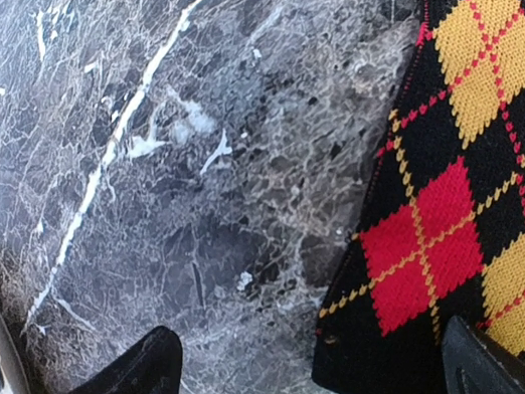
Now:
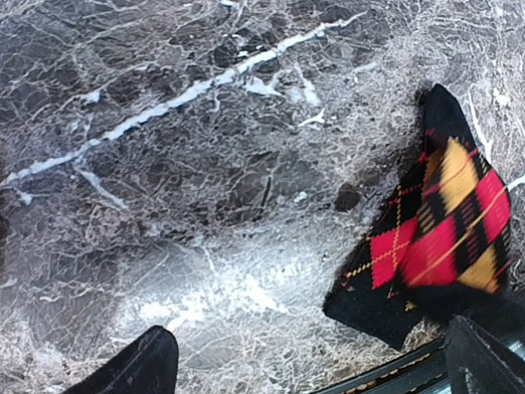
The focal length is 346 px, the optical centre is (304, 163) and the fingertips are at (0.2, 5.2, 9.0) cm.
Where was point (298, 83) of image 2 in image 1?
[179, 114]
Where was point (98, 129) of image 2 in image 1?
[51, 257]
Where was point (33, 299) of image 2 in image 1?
out of view
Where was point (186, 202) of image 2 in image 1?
[131, 315]
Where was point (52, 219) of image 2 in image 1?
[61, 346]
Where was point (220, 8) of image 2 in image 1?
[86, 79]
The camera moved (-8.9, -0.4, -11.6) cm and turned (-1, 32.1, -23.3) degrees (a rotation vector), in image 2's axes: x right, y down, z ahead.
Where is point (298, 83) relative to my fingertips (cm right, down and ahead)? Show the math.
Same point in image 1: (179, 114)
Lens distortion: small
With the camera's turn undone = (179, 114) rotated by (1, -32.1, 23.3) degrees = (-74, -37)
Disparity in x = -74 - 298 = -372 px
Pixels from centre = -74 - 304 = -378 px
Depth = (focal length · move right - pixels from centre · move ahead) / disparity = (346 · (-8.9) - (-378) · (-11.6)) / (-372) = (-3079.4 - 4384.8) / (-372) = -7464.2 / (-372) = 20.1 cm
Right of the camera = (x - centre x) · depth / focal length = (298 - 304) · 20.1 / 346 = -0.3 cm
Down from the camera = (y - centre y) · depth / focal length = (83 - 163) · 20.1 / 346 = -4.6 cm
From the fingertips = (right, down, depth) - fingertips = (-0.3, -4.6, 20.1) - (0.2, 5.2, 9.0) = (-0.5, -9.8, 11.1) cm
Would the fingertips close on that exact spot? no
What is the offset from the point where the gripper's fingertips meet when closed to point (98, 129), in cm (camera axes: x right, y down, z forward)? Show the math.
Same point in image 1: (51, 257)
Lens distortion: too large to triangulate
Estimated depth ≈ 16.6 cm
Right of the camera ≈ -11.3 cm
Down from the camera ≈ -1.9 cm
From the fingertips = (right, down, depth) - fingertips = (-11.3, -1.9, 16.6) - (0.2, 5.2, 9.0) = (-11.5, -7.1, 7.6) cm
Would the fingertips close on that exact spot? no
